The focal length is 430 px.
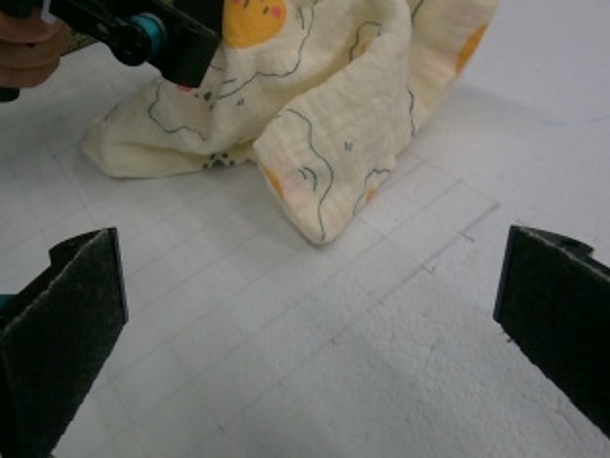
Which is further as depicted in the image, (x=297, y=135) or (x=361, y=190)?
(x=361, y=190)

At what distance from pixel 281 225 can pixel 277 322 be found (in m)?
0.048

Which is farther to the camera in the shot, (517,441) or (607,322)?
(517,441)

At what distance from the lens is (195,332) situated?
0.158m

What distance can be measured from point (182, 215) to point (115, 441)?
10.1 centimetres

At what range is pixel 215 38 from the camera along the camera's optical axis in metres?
0.158

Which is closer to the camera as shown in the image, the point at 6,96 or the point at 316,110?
the point at 316,110

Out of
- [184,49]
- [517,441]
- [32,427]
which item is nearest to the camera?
[32,427]

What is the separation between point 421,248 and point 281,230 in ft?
0.193

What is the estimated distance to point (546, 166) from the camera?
200mm

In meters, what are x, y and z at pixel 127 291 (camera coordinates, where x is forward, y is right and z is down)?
(0.172, -0.075, 0.026)

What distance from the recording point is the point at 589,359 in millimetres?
68

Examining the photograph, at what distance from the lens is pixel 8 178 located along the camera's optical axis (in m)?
0.231

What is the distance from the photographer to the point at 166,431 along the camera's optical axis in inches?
5.29

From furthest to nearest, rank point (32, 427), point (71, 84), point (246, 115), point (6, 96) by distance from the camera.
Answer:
1. point (71, 84)
2. point (6, 96)
3. point (246, 115)
4. point (32, 427)

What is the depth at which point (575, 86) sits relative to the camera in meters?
0.237

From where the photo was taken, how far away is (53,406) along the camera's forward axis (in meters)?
0.066

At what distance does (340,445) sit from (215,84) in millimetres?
146

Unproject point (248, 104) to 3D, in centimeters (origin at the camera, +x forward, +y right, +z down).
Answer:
(18.1, -2.5, -5.4)

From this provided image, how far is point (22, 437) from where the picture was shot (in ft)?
0.190

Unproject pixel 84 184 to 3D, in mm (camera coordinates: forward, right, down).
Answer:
(221, -120, -25)

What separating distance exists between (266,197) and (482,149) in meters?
0.106

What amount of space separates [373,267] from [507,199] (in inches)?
2.68
